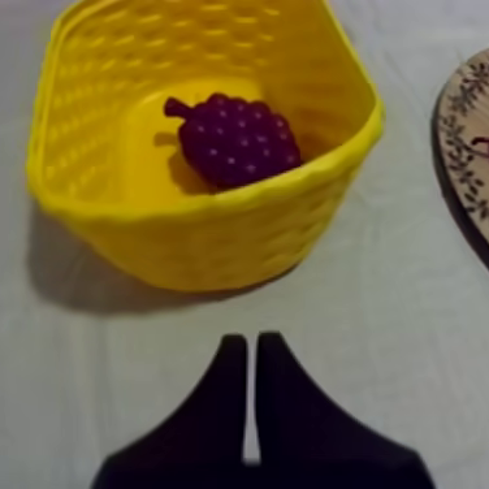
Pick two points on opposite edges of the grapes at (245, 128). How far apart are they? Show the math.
True size ≈ 7.5 cm
Opposite edges: (181, 150), (283, 116)
Size in the image = sqrt((283 - 181)^2 + (150 - 116)^2) = 108 px
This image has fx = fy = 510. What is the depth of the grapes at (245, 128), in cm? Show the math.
Depth = focal length * true size / size in the image = 510 * 7.5 / 108 = 35.4 cm
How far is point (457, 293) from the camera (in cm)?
31.0
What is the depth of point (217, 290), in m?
0.316
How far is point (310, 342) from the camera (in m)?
0.303
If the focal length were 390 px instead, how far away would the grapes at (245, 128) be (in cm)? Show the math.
Depth = focal length * true size / size in the image = 390 * 7.5 / 108 = 27.1 cm
